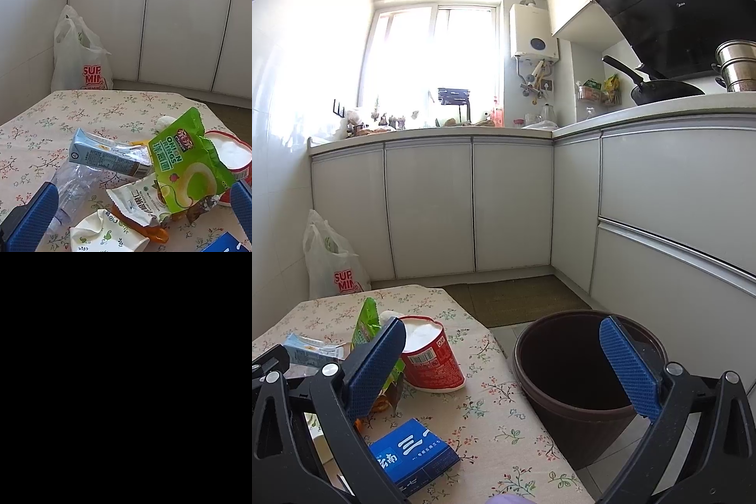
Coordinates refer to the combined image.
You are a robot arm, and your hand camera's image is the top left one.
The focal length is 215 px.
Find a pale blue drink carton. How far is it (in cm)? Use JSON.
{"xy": [107, 157], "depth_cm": 29.3}
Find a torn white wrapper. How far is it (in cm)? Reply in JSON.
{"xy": [138, 201], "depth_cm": 27.6}
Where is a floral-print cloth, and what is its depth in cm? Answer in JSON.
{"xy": [17, 145], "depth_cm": 38.1}
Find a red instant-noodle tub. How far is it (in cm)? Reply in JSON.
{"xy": [239, 162], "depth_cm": 27.7}
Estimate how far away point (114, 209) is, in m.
0.268
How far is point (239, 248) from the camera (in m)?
0.212
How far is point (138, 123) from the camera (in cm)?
49.1
